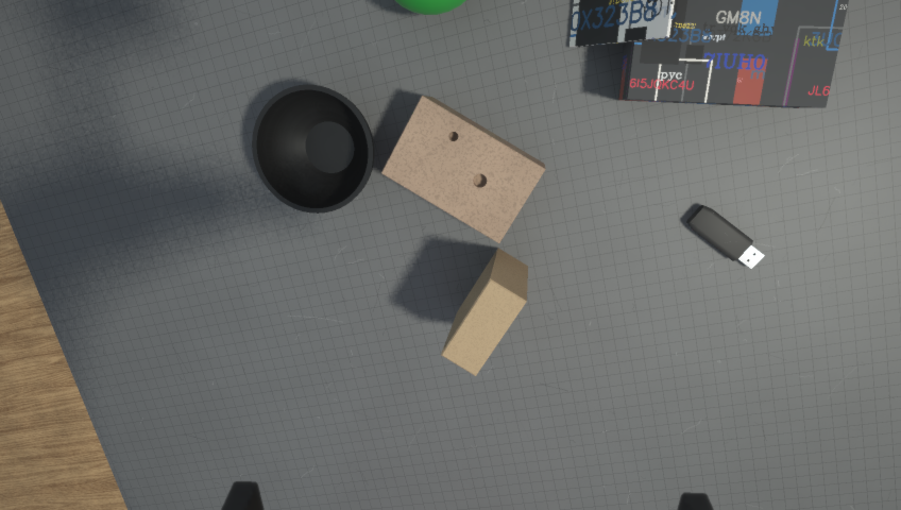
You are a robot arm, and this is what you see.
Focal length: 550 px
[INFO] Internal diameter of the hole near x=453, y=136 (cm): 0.6 cm
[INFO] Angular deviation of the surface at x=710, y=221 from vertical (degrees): 89°
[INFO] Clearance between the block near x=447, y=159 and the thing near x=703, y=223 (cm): 10.1 cm
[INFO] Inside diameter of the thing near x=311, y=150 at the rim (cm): 7.5 cm
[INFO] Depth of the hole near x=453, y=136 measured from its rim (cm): 0.7 cm
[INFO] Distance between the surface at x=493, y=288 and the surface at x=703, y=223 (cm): 15.1 cm
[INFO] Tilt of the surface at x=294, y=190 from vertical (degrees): 26°
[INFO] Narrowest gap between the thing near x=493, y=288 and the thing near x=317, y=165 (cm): 9.7 cm
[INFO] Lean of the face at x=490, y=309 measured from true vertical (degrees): 90°
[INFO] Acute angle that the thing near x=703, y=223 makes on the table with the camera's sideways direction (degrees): 36°
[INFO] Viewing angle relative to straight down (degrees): 17°
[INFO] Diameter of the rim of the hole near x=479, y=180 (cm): 0.9 cm
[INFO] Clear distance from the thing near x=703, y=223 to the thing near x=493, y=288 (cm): 10.8 cm
